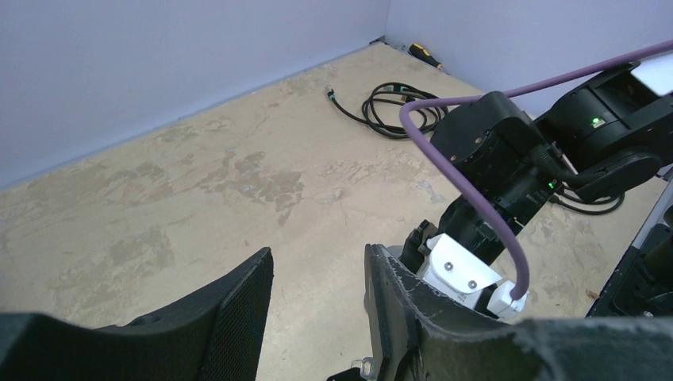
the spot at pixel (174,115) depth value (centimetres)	68.8
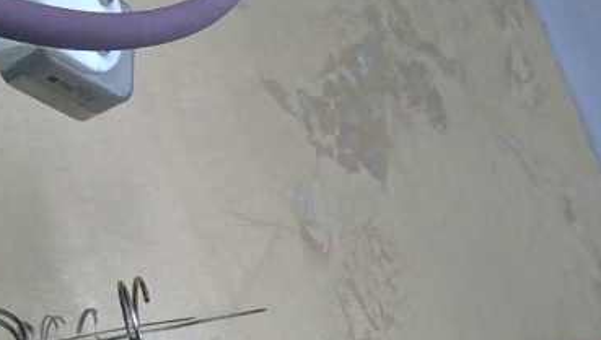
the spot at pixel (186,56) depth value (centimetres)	44.3
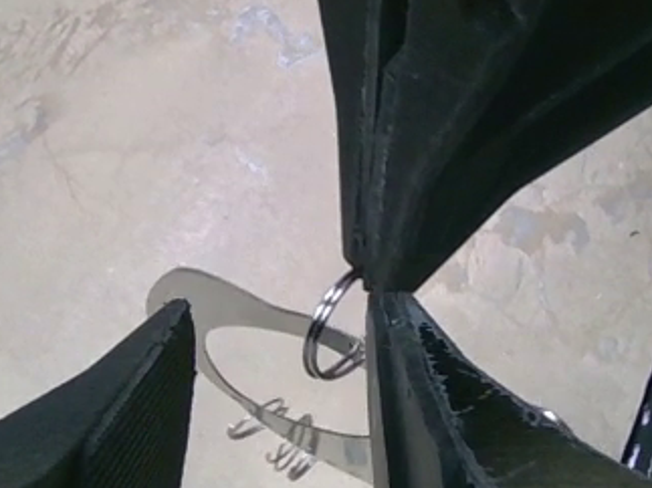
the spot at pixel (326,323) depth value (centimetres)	43.2
